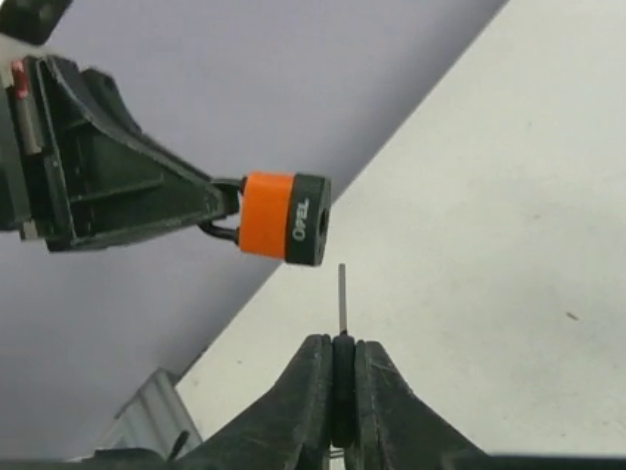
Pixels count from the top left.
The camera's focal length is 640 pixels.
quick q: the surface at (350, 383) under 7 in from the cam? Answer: Yes.
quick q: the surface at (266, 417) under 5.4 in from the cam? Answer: Yes.
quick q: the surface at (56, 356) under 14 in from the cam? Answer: No.
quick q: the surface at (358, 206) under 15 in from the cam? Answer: No.
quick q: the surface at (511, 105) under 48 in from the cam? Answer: Yes.
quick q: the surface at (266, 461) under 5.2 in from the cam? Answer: Yes.
